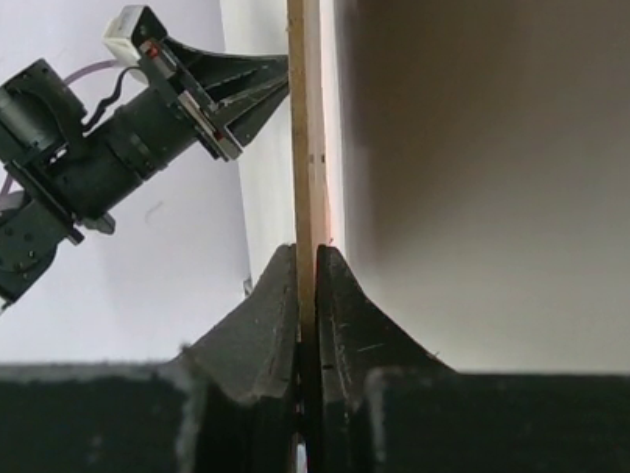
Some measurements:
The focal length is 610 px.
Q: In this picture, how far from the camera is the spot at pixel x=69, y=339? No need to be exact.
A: 81 centimetres
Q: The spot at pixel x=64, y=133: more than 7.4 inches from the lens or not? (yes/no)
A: yes
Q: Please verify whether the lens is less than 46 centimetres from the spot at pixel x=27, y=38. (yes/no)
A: no
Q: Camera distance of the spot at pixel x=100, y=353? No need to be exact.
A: 83 centimetres
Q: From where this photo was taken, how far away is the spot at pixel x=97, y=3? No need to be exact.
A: 75 centimetres
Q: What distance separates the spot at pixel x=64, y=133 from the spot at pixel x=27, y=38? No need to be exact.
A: 39 centimetres
